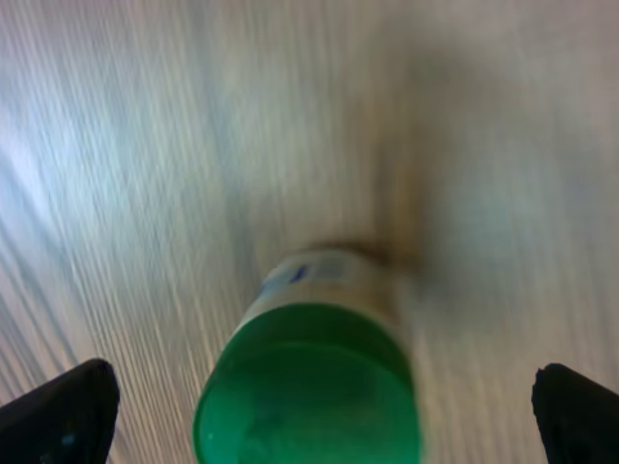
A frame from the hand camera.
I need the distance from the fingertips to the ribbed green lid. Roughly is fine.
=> 2 cm
